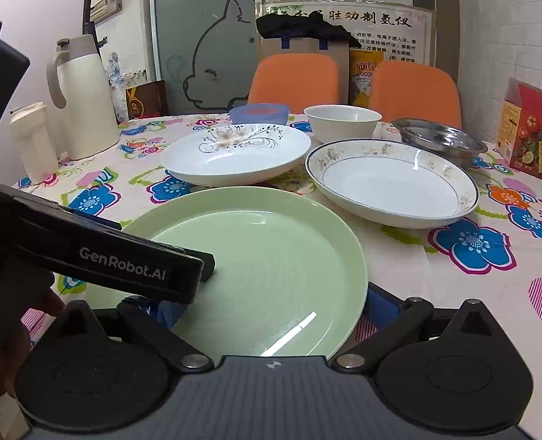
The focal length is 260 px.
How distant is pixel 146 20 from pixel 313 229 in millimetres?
2024

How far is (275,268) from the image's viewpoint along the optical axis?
16.2cm

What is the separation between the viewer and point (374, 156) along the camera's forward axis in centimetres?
30.0

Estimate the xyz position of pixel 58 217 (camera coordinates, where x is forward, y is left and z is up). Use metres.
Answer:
(0.063, 0.066, 0.001)

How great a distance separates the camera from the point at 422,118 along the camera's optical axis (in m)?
0.789

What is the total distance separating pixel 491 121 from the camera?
686 millimetres

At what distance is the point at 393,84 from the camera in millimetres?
792

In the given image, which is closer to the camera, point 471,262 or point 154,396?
point 154,396

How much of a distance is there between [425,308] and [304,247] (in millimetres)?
98

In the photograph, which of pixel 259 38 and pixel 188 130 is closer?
pixel 188 130

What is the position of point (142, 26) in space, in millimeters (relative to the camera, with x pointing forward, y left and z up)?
(1353, 918, 1369)

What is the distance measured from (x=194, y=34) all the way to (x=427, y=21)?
4.446 ft

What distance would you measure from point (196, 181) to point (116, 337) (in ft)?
0.612

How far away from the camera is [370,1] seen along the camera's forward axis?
3.023 feet

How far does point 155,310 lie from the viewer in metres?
0.099

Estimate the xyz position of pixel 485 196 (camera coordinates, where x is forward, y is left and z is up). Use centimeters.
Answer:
(24.1, -25.6, 2.8)

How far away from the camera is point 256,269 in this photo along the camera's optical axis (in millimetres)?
168

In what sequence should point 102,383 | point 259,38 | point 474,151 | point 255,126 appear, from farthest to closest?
1. point 259,38
2. point 255,126
3. point 474,151
4. point 102,383

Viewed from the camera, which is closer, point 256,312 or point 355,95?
point 256,312

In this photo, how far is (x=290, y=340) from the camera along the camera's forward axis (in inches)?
4.72

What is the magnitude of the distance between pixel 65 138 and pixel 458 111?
1.173 m

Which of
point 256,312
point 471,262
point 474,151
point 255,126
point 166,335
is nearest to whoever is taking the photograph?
point 166,335

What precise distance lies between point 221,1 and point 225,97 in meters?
0.646
